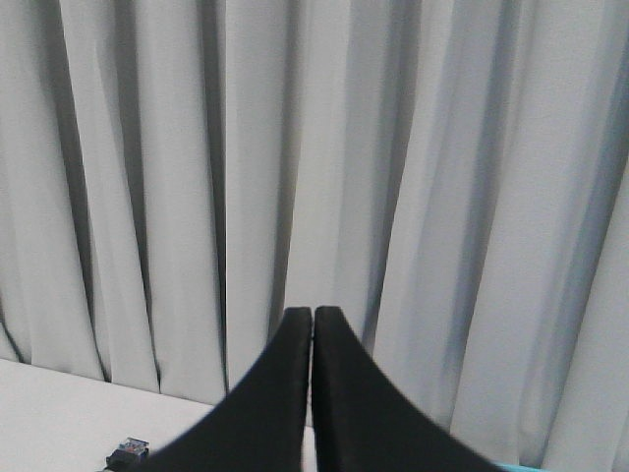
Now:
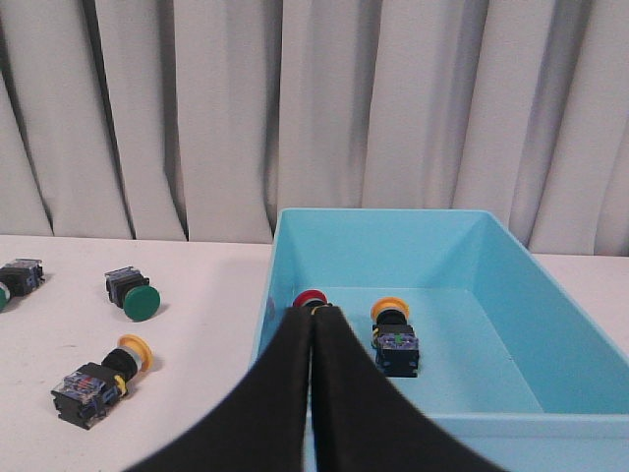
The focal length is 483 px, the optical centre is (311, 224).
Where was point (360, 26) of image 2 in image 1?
[462, 263]
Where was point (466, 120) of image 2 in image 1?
[568, 357]
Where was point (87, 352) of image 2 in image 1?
out of view
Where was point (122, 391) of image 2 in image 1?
out of view
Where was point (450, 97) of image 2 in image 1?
[552, 335]
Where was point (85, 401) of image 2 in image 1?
out of view
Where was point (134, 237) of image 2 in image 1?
hidden
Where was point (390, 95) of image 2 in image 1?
[489, 331]
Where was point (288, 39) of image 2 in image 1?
[392, 271]
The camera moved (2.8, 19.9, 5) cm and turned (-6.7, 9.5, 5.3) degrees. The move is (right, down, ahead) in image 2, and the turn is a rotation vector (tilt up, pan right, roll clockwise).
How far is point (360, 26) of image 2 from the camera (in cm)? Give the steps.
Same point in image 1: (462, 263)
Lens distortion: small
With the camera's turn undone = (462, 263) rotated by (6.7, -9.5, -5.3) degrees = (378, 196)
Shift in y = 196 - 26 = 170 px
Pixels from centre = 196 - 224 = -28 px
Depth = (focal length * move down - pixels from centre * move ahead) / shift = (483 * 19.9 - (-28) * 5) / 170 = (9611.7 - (-140)) / 170 = 9751.7 / 170 = 57.4 cm
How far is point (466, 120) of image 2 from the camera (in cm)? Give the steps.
Same point in image 1: (568, 357)
Lens distortion: small
With the camera's turn undone = (568, 357) rotated by (6.7, -9.5, -5.3) degrees = (476, 272)
Shift in y = 272 - 120 = 152 px
Pixels from centre = 272 - 224 = 48 px
Depth = (focal length * move down - pixels from centre * move ahead) / shift = (483 * 19.9 - 48 * 5) / 152 = (9611.7 - 240) / 152 = 9371.7 / 152 = 61.7 cm
